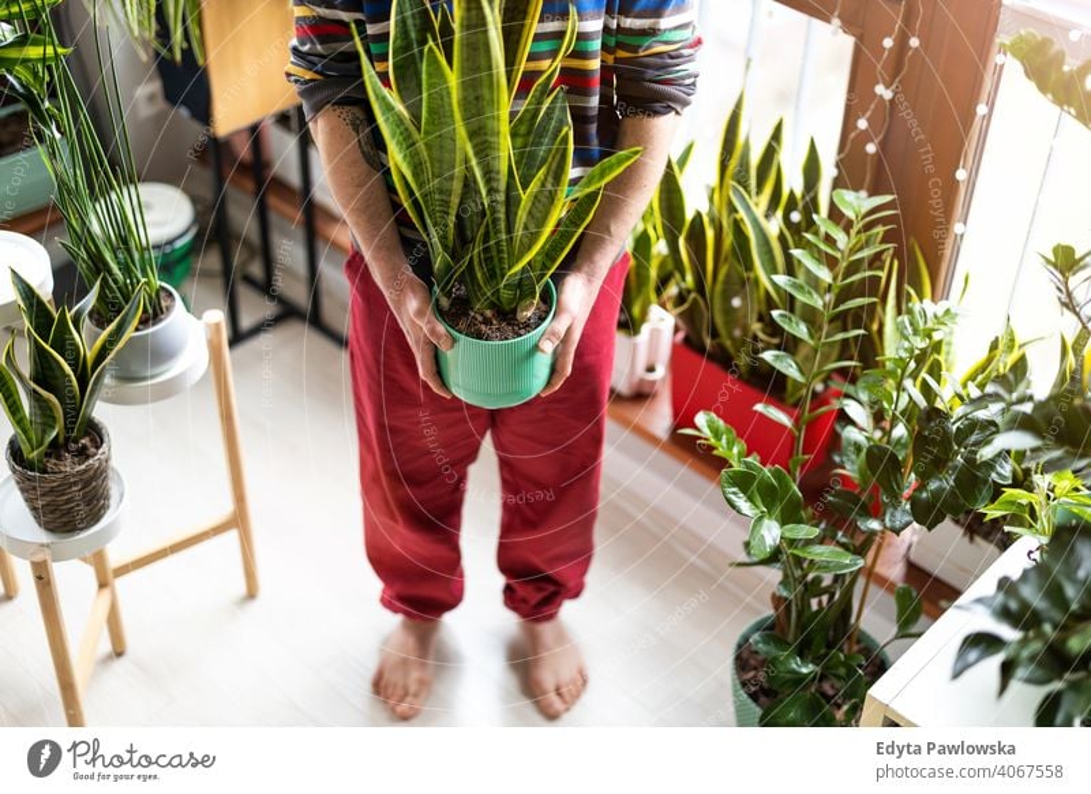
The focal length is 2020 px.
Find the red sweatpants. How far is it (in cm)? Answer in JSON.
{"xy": [446, 449], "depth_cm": 335.6}
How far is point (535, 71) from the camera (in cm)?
289.8
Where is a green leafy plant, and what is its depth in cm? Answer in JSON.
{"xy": [844, 515], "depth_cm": 319.1}
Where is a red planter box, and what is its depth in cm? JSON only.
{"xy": [739, 409], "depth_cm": 368.6}
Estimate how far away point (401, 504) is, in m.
3.404
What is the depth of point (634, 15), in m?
2.920
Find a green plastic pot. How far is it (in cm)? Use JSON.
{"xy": [743, 697], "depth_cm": 337.1}
